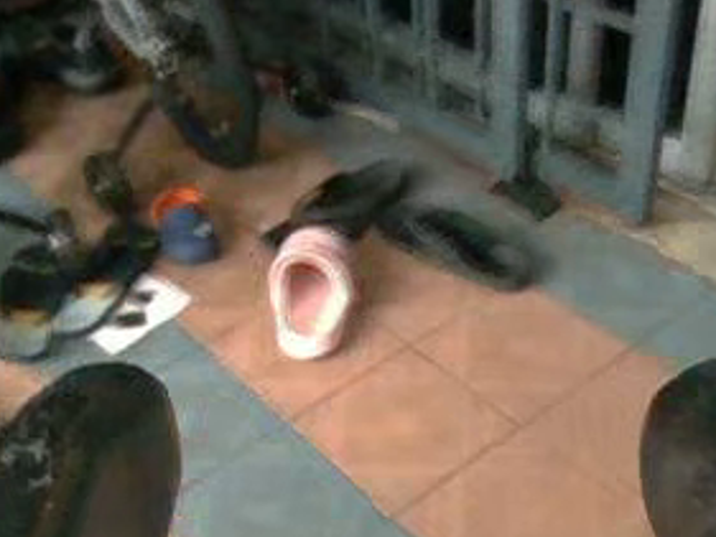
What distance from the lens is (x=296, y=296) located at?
124.0cm

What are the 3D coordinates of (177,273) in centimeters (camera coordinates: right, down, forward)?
(-23.7, 0.8, 134.0)

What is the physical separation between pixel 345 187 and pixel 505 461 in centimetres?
48.7

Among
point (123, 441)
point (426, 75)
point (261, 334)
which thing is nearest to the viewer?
point (123, 441)

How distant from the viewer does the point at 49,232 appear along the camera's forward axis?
131.0 cm

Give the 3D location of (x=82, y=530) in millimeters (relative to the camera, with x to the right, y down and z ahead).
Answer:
(-19, 18, 70)

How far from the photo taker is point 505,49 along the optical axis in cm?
130.5

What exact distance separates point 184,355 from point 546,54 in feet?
1.932

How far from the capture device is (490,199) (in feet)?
4.572

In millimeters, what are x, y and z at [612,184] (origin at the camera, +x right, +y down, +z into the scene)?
(320, -104, 1316)

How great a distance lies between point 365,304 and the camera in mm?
1264

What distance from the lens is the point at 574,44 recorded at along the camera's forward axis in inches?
51.85

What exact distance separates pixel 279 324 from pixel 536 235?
35.7 centimetres

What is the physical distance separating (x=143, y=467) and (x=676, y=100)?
1.347 m

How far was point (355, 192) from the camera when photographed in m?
1.387

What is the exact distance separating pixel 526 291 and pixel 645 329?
15.0 centimetres

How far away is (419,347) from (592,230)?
11.64 inches

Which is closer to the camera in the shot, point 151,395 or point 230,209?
point 151,395

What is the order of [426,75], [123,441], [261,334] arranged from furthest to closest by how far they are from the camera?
[426,75] > [261,334] > [123,441]

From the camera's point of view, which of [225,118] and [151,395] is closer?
[151,395]

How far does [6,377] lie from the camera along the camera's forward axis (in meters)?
1.216

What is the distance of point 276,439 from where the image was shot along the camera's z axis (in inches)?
43.90

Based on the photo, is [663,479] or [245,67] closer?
[663,479]
